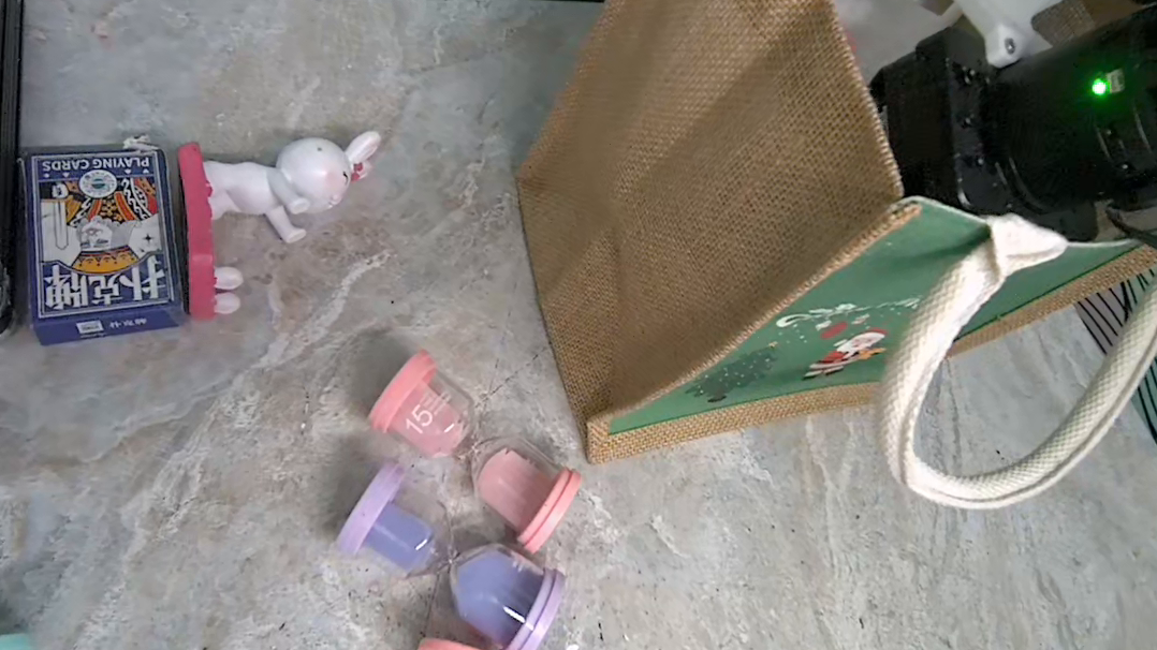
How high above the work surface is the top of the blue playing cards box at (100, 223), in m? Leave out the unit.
0.021

